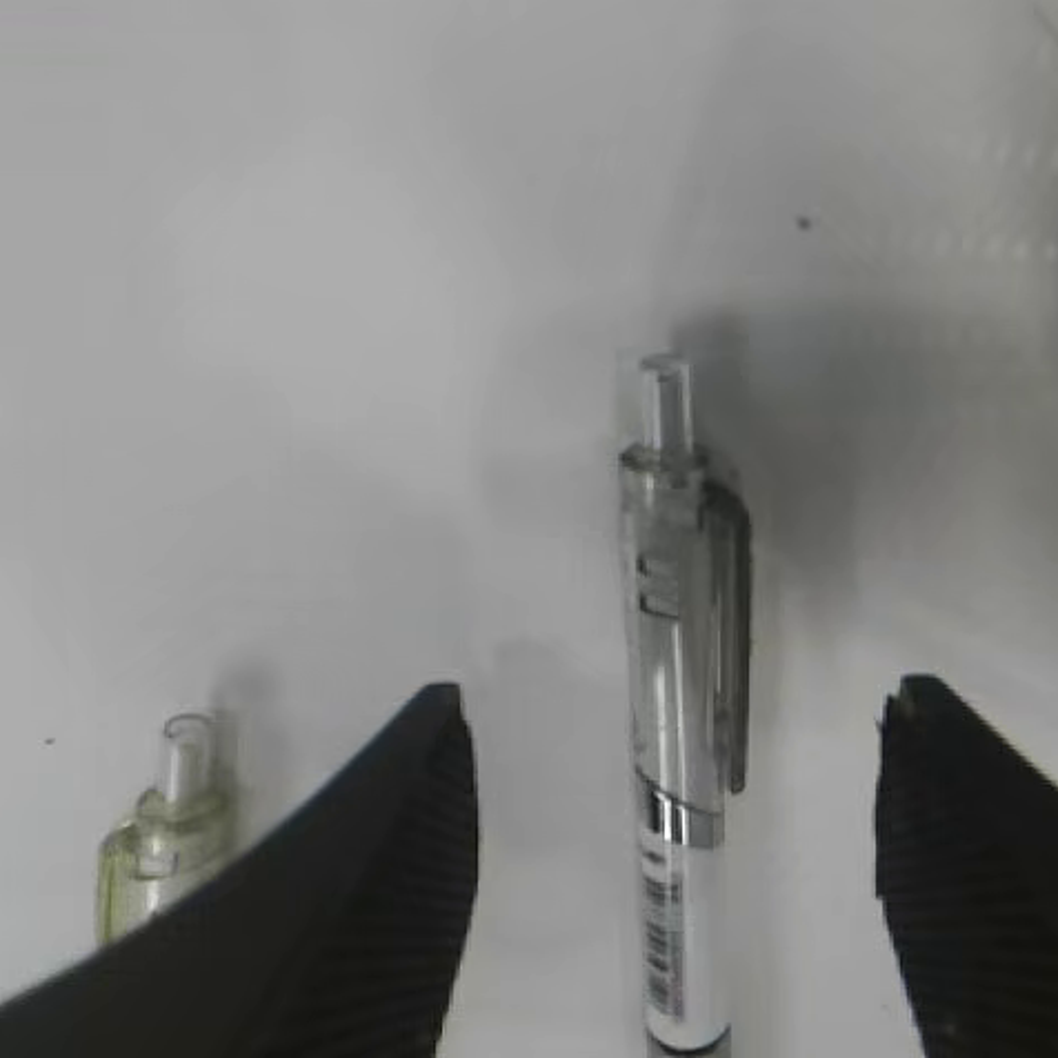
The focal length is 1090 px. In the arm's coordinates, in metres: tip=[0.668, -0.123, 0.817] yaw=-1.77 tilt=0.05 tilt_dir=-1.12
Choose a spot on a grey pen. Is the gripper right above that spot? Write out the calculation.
Grey pen: at (683, 723)
Going straight down, the gripper lands at: (666, 655)
Offset right in the image: about 0.002 m
Offset up in the image: about -0.010 m
Image right, in the arm's axes = (cos(yaw), sin(yaw)) = (cos(-1.77), sin(-1.77)) = (-0.198, -0.980)
Image up, in the arm's axes = (-sin(yaw), cos(yaw)) = (0.980, -0.198)
Move = offset right * image right + offset up * image up = 0.002 * (-0.198, -0.980) + (-0.010) * (0.980, -0.198) = (-0.010, 0.000) m
Goal = tip + move = (0.668, -0.123) + (-0.010, 0.000) = (0.658, -0.123) m
Distance to move = sqrt((-0.010)^2 + 0.000^2) = 0.010 m
Lined up (within 0.02 m)? 0.010 < 0.02, so yes
